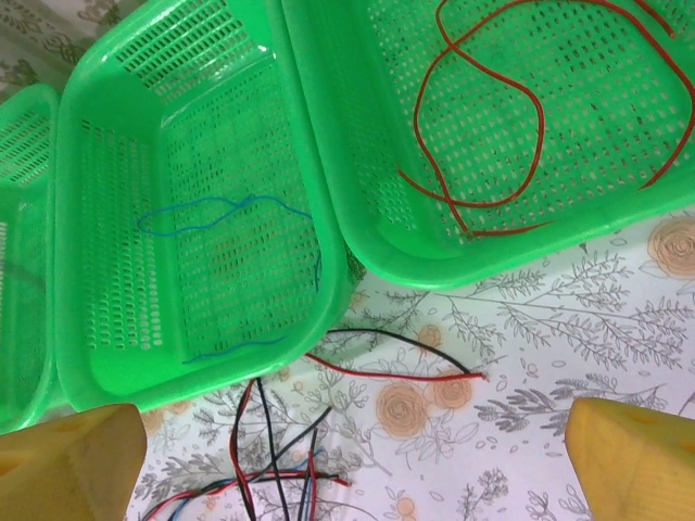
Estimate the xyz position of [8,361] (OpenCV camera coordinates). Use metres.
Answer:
(-0.421, 0.125, 0.515)

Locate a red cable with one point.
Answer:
(489, 130)

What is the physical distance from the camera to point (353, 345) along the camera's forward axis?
1.117ft

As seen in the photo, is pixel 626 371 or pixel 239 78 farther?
pixel 239 78

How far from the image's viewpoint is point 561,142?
30.5 centimetres

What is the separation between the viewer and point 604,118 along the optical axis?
0.969ft

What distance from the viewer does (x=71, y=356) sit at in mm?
340

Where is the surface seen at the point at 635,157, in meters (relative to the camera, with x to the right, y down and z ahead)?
(0.192, -0.069, 0.283)

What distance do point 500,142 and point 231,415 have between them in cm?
32.0

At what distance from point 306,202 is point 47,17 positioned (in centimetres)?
35.4

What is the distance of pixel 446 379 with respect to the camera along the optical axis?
0.297 metres

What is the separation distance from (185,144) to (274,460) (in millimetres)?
347

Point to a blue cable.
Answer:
(216, 212)

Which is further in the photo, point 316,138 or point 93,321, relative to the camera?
point 93,321

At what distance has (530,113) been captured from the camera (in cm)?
31.9

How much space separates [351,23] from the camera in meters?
0.390

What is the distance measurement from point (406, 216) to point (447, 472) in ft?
0.598

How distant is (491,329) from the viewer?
11.80 inches

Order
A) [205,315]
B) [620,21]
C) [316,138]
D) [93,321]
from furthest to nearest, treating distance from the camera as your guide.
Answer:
[205,315]
[93,321]
[620,21]
[316,138]
